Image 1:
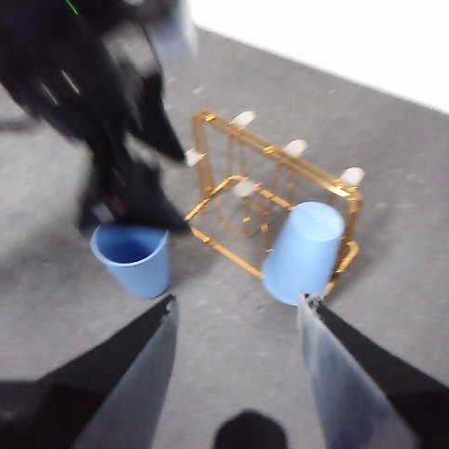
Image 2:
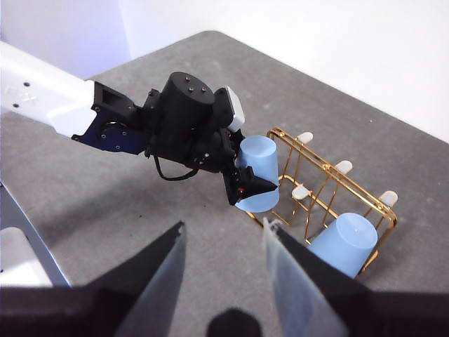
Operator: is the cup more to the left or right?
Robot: right
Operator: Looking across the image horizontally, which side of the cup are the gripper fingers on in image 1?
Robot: right
